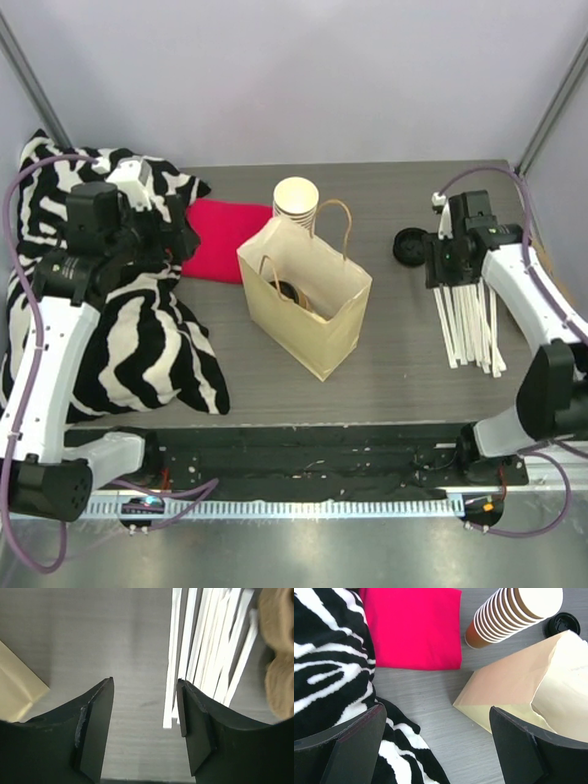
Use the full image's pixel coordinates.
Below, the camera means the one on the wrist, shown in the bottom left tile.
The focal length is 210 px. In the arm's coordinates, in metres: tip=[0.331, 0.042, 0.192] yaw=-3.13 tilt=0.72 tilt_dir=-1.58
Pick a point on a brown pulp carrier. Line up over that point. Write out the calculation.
Brown pulp carrier: pixel (290, 638)
Going straight down, the gripper lands at: (146, 653)
Error right in the image ≈ 0.171 m
Error up in the image ≈ 0.028 m
Image right, in the arm's axes = (cos(yaw), sin(yaw)) = (cos(-3.13), sin(-3.13)) = (-1.000, -0.012)
Image up, in the arm's axes = (-sin(yaw), cos(yaw)) = (0.012, -1.000)
Move = error right × image right + error up × image up = 0.171 × (-1.000, -0.012) + 0.028 × (0.012, -1.000) = (-0.171, -0.030) m
Goal = tip + move = (0.331, 0.042) + (-0.171, -0.030) = (0.160, 0.012) m
Distance to move = √((-0.171)² + (-0.030)²) = 0.174 m
Lined up already (within 0.02 m)? 0.174 ≥ 0.02, so no
